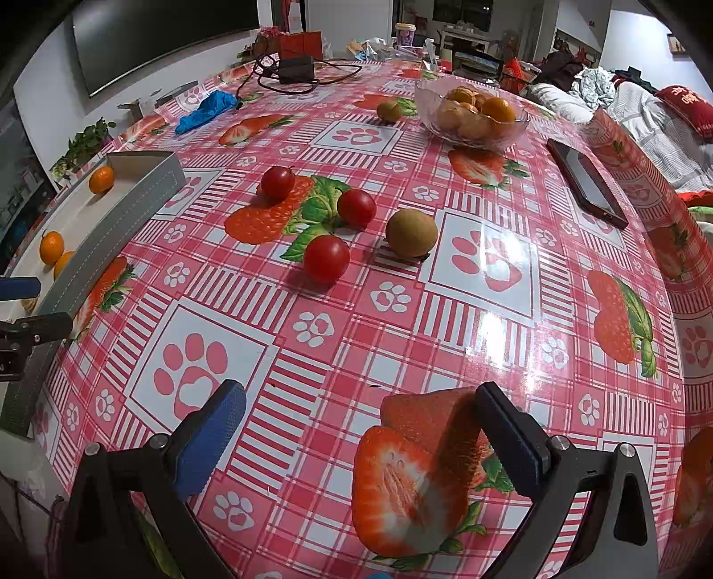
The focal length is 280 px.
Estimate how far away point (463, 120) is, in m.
0.193
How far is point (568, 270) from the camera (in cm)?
14.7
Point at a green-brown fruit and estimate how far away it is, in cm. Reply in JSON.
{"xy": [389, 110], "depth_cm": 23.0}
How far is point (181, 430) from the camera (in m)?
0.067
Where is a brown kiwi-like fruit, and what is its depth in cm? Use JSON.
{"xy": [411, 233], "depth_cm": 13.1}
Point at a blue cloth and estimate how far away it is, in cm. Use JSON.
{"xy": [205, 112], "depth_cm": 28.2}
